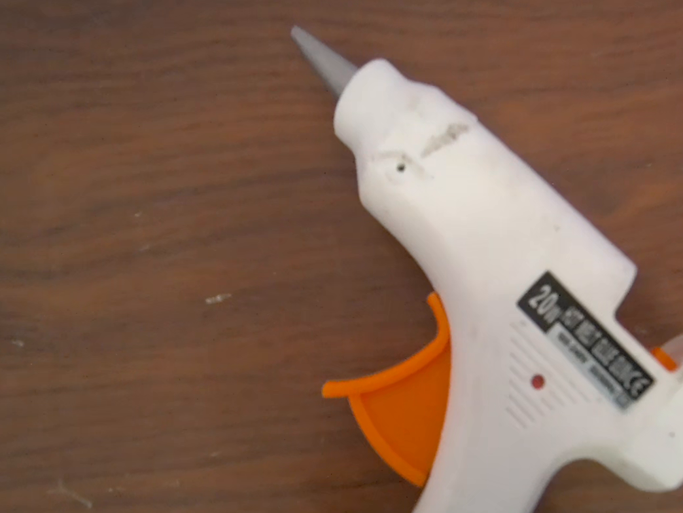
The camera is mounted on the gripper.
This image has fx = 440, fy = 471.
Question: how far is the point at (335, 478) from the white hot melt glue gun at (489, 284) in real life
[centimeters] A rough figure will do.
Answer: 6 cm.

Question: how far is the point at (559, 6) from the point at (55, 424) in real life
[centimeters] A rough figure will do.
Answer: 17 cm.

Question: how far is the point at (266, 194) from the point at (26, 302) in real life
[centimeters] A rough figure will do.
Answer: 7 cm.

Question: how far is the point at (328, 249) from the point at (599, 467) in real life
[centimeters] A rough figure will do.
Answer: 8 cm.

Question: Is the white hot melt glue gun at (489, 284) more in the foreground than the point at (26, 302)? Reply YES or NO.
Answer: YES.

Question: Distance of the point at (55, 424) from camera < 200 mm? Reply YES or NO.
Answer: YES.

